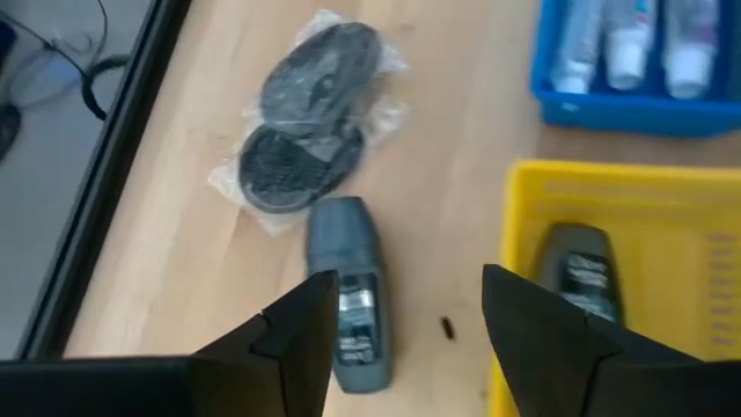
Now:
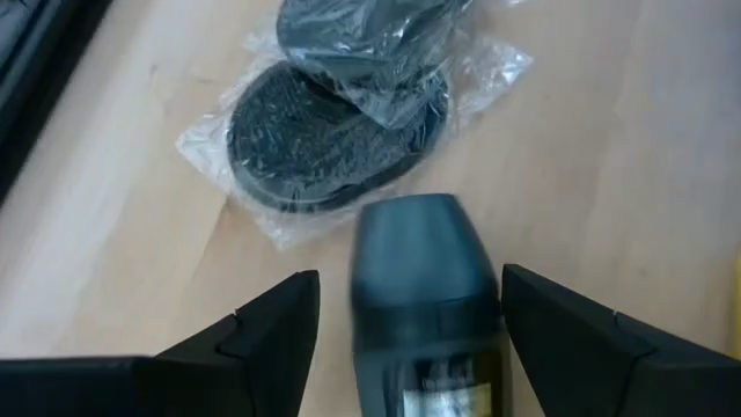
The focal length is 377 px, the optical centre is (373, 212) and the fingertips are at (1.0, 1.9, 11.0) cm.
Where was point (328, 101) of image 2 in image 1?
[292, 146]
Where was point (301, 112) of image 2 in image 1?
[278, 154]
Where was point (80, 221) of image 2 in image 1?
[156, 233]
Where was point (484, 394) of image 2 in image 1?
[368, 295]
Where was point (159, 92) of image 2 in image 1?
[194, 146]
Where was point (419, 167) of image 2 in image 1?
[348, 181]
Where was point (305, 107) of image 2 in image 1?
[279, 150]
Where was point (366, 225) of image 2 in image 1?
[313, 217]
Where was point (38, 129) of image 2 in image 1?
[126, 174]
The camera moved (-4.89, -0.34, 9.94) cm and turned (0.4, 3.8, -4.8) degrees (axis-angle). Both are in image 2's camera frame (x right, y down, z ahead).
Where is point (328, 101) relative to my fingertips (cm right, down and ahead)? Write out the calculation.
Same point in image 1: (292, 146)
Lens distortion: small
Corrected for the turn = (292, 146) rotated by (-0.4, -3.8, 4.8) degrees = (271, 140)
Parallax in x = 271 - 328 = -57 px
Pixels from centre = 271 - 373 = -102 px
Depth = (focal length * move right - pixels from centre * move ahead) / parallax = (377 * (-4.89) - (-102) * 9.94) / (-57) = (-1843.53 - (-1013.88)) / (-57) = -829.65 / (-57) = 14.6 cm
Right of the camera = (x - centre x) * depth / focal length = (328 - 373) * 14.6 / 377 = -1.7 cm
Down from the camera = (y - centre y) * depth / focal length = (101 - 212) * 14.6 / 377 = -4.3 cm
From the fingertips = (right, down, depth) - fingertips = (-1.7, -4.3, 14.6) - (1.0, 1.9, 11.0) = (-2.7, -6.2, 3.6) cm
Would closing now pinch that exact spot? no
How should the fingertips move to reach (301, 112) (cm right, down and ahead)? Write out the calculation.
Same point in image 1: (278, 154)
Lens distortion: small
Corrected for the turn = (278, 154) rotated by (-0.4, -3.8, 4.8) degrees = (256, 147)
Parallax in x = 256 - 301 = -45 px
Pixels from centre = 256 - 373 = -117 px
Depth = (focal length * move right - pixels from centre * move ahead) / parallax = (377 * (-4.89) - (-117) * 9.94) / (-45) = (-1843.53 - (-1162.98)) / (-45) = -680.55 / (-45) = 15.1 cm
Right of the camera = (x - centre x) * depth / focal length = (301 - 373) * 15.1 / 377 = -2.9 cm
Down from the camera = (y - centre y) * depth / focal length = (112 - 212) * 15.1 / 377 = -4.0 cm
From the fingertips = (right, down, depth) - fingertips = (-2.9, -4.0, 15.1) - (1.0, 1.9, 11.0) = (-3.9, -5.9, 4.1) cm
Would closing now pinch that exact spot? no
